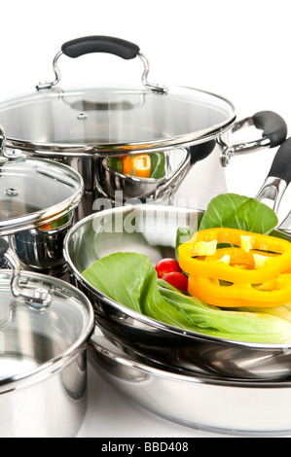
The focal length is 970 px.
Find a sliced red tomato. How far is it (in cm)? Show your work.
Location: (166, 266)
Edges: (156, 269), (178, 264)
Apparent size = sqrt((178 - 156)^2 + (269 - 264)^2) = 23 px
True size ≈ 1.9 cm
Distance = focal length * true size / apparent size = 970 * 1.9 / 23 = 80.1 cm
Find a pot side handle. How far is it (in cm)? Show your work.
Location: (265, 141)
Edges: (220, 158), (283, 120)
Apparent size = sqrt((283 - 220)^2 + (158 - 120)^2) = 74 px
True size ≈ 7.1 cm
Distance = focal length * true size / apparent size = 970 * 7.1 / 74 = 93.1 cm
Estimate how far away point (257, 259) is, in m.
0.782
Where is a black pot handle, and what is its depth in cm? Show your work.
Location: (101, 47)
Edges: (56, 53), (147, 59)
Apparent size = sqrt((147 - 56)^2 + (59 - 53)^2) = 91 px
True size ≈ 8.8 cm
Distance = focal length * true size / apparent size = 970 * 8.8 / 91 = 93.8 cm
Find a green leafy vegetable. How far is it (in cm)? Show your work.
Location: (238, 214)
Edges: (205, 211), (277, 219)
Apparent size = sqrt((277 - 205)^2 + (219 - 211)^2) = 72 px
True size ≈ 6.4 cm
Distance = focal length * true size / apparent size = 970 * 6.4 / 72 = 86.2 cm
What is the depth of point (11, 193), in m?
0.805
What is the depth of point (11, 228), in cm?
73.9
